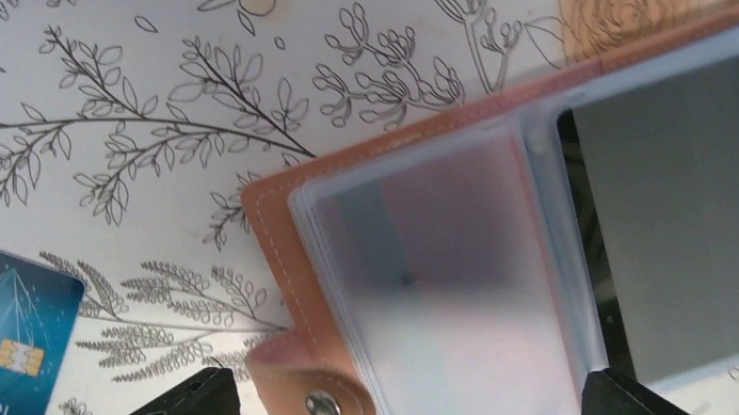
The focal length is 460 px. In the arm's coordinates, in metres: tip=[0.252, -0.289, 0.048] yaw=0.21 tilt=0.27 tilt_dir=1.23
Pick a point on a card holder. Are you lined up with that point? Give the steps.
Card holder: at (456, 236)
Spot straight below the gripper: (396, 330)
Gap right in the image ≈ 0.016 m
Gap up in the image ≈ 0.026 m
Image right, in the arm's axes = (cos(yaw), sin(yaw)) = (cos(0.21), sin(0.21)) = (0.978, 0.208)
Image up, in the arm's axes = (-sin(yaw), cos(yaw)) = (-0.208, 0.978)
Move = gap right × image right + gap up × image up = 0.016 × (0.978, 0.208) + 0.026 × (-0.208, 0.978) = (0.010, 0.029) m
New position = tip + move = (0.252, -0.289) + (0.010, 0.029) = (0.262, -0.260) m
Length of the move = √(0.010² + 0.029²) = 0.031 m
Lined up (within 0.02 m)? 0.031 ≥ 0.02, so no
